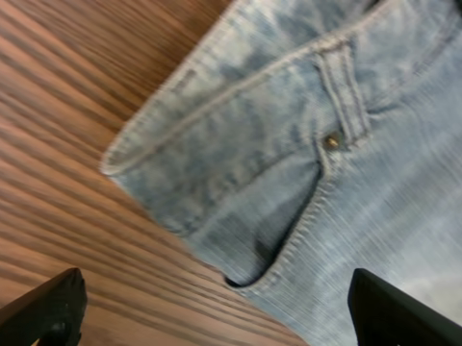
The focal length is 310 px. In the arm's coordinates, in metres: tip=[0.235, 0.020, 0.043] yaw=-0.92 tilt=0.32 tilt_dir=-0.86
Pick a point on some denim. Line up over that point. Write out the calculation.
Denim: pixel (394, 75)
Spot straight below the gripper: (182, 202)
Gap right in the picture ≈ 0.104 m
Gap up in the picture ≈ 0.051 m
Picture right, in the arm's axes = (cos(yaw), sin(yaw)) = (cos(-0.92), sin(-0.92)) = (0.606, -0.796)
Picture up, in the arm's axes = (-sin(yaw), cos(yaw)) = (0.796, 0.606)
Move = gap right * picture right + gap up * picture up = 0.104 * (0.606, -0.796) + 0.051 * (0.796, 0.606) = (0.104, -0.052) m
Goal = tip + move = (0.235, 0.020) + (0.104, -0.052) = (0.339, -0.032) m
Length of the move = sqrt(0.104^2 + (-0.052)^2) = 0.116 m
Lined up already (within 0.02 m)? 0.116 >= 0.02, so no
